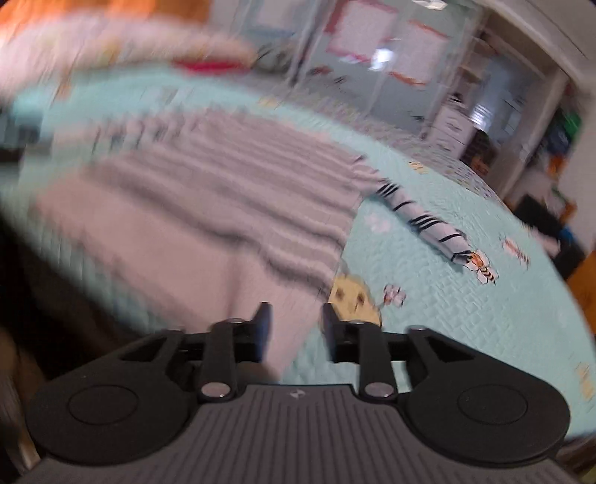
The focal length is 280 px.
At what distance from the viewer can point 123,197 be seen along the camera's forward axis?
10.28 inches

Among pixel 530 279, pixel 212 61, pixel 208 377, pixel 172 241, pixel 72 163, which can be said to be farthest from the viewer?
pixel 212 61

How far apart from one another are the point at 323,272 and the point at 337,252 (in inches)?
1.83

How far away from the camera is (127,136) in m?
0.39

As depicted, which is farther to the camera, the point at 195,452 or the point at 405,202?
the point at 405,202

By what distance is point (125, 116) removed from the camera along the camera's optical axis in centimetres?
44.5

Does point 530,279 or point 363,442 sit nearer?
point 363,442

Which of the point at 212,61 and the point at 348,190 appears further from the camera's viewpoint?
the point at 212,61

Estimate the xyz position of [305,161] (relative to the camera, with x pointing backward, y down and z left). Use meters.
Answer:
(-0.497, -0.151, -0.010)

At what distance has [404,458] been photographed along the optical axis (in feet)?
0.12

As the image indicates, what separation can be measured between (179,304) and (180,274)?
1.14 inches

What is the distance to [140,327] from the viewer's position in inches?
7.52

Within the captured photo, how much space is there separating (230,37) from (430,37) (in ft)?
5.70

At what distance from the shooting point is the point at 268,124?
0.61 meters

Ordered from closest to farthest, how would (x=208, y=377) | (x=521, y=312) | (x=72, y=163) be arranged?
(x=208, y=377), (x=72, y=163), (x=521, y=312)

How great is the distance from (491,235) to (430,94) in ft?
6.62

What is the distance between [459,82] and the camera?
2.02m

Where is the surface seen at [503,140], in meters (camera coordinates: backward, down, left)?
(-2.499, -1.245, -2.444)

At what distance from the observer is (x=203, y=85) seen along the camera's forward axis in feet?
2.62

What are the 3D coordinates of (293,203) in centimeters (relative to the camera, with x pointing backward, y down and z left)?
(-36.6, -5.4, 0.9)

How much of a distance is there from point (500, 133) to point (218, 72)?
122.35 inches

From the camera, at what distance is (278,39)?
2027 millimetres
